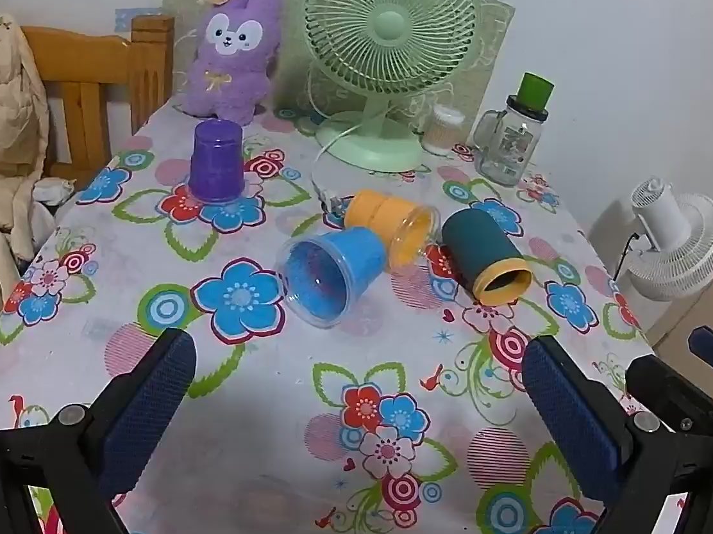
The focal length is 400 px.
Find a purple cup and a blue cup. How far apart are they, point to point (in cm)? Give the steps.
Purple cup: pixel (217, 166), depth ≈ 40.0 cm
Blue cup: pixel (335, 253), depth ≈ 30.1 cm
Difference across the image ≈ 15.5 cm
Depth difference = 40.0 - 30.1 = 9.9 cm
Total distance = sqrt(difference across the image^2 + depth difference^2) = sqrt(15.5^2 + 9.9^2) = 18.4 cm
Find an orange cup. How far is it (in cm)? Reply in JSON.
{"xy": [406, 226], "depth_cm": 36.8}
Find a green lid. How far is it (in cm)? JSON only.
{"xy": [535, 91], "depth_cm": 54.9}
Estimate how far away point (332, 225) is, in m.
0.44
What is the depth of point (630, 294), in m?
1.00
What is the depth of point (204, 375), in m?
0.26
